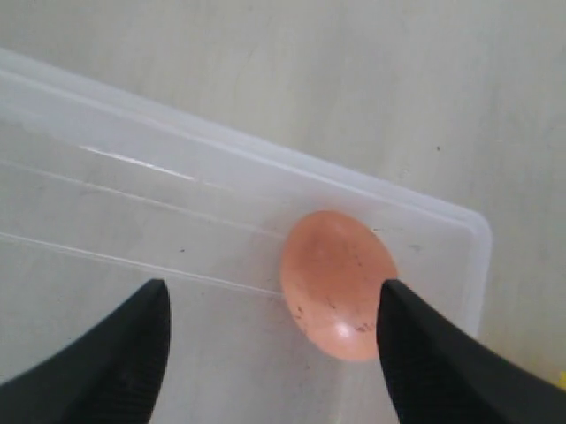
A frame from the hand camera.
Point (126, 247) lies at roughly 170 mm from the camera.
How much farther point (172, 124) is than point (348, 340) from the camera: 28 mm.
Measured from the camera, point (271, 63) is 200 mm away.
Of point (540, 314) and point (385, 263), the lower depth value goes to point (385, 263).
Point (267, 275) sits 189 mm from the camera.
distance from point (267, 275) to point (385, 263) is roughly 52 mm
